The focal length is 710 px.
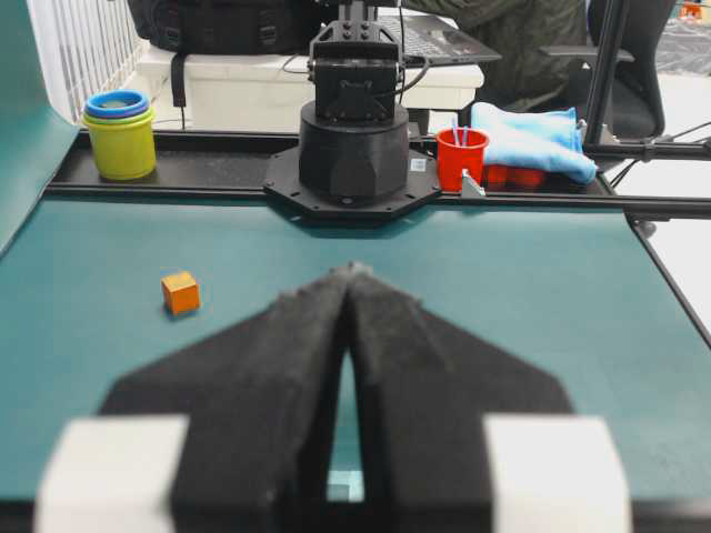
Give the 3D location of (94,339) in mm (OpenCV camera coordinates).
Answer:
(-201, 63, 573)

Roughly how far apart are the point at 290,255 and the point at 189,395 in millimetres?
627

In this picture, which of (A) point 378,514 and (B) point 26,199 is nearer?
(A) point 378,514

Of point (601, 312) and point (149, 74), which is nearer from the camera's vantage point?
point (601, 312)

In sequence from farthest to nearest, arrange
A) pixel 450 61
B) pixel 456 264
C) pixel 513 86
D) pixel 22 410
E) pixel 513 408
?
pixel 513 86
pixel 450 61
pixel 456 264
pixel 22 410
pixel 513 408

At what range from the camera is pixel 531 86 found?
1749 mm

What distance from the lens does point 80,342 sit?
568mm

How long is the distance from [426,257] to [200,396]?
0.641m

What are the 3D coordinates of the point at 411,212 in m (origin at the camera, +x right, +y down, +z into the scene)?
(0.075, -0.054, 0.772)

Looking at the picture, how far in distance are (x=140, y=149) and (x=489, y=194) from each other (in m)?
0.402

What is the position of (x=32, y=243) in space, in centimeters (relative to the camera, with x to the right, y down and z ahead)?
(-30.6, -1.8, 69.6)

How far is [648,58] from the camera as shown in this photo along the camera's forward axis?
1782 millimetres

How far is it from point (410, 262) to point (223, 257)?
0.595 ft

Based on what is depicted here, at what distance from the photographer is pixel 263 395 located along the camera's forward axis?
0.215 ft

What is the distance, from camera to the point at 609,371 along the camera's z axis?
56.4 cm

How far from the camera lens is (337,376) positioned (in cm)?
10.4

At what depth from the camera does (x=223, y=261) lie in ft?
2.231

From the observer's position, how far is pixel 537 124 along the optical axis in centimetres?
92.7

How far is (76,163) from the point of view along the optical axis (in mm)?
849

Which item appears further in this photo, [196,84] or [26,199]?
[196,84]

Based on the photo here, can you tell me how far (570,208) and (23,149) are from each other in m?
0.613

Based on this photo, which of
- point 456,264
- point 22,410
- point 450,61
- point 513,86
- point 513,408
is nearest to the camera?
point 513,408

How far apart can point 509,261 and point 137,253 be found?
36.5cm
